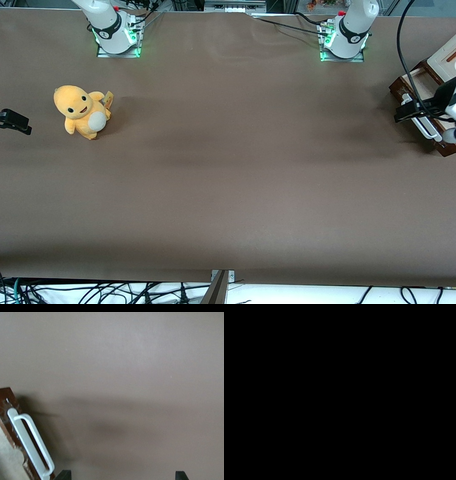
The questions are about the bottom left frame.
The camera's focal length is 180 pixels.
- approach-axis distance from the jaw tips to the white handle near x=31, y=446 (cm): 26.0
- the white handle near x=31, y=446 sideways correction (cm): 24.2 left
